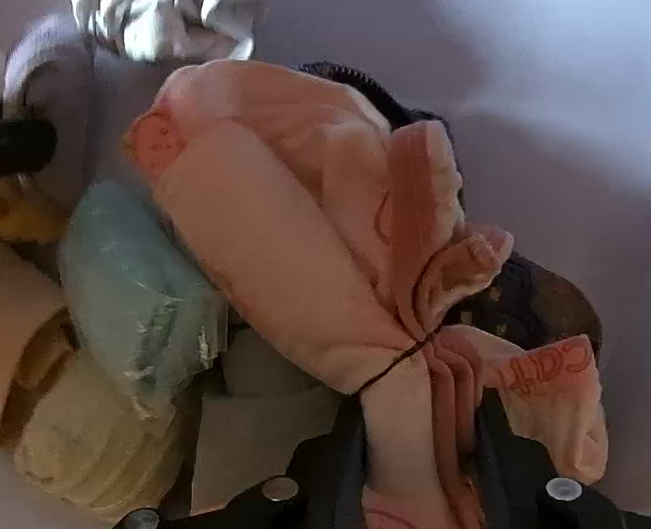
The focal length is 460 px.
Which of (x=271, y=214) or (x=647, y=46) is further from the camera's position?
(x=647, y=46)

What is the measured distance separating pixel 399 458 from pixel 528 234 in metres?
0.13

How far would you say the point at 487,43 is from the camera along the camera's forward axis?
0.19 m

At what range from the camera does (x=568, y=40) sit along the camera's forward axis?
0.594ft

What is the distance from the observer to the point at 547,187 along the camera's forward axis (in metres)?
0.18

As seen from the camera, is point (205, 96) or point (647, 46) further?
point (647, 46)

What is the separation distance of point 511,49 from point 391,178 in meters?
0.14

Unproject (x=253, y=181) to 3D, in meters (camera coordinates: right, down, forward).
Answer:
(-0.016, -0.017, 0.096)

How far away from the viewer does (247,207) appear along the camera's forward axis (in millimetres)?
96

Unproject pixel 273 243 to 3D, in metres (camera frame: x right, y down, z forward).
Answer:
(-0.011, -0.004, 0.096)

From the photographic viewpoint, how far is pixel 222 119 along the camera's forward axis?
0.10 meters

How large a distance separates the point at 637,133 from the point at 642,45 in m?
0.05

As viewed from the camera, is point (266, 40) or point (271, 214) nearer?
point (271, 214)

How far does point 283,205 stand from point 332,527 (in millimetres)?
63

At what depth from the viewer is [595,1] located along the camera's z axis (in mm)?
178

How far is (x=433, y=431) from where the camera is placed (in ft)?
0.30

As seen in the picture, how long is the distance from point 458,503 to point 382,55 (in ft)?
0.59

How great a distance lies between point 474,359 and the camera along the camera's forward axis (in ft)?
0.33

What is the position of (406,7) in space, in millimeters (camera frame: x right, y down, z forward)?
(33, -120, 190)

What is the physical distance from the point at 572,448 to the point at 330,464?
0.201ft

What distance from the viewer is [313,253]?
0.316 feet
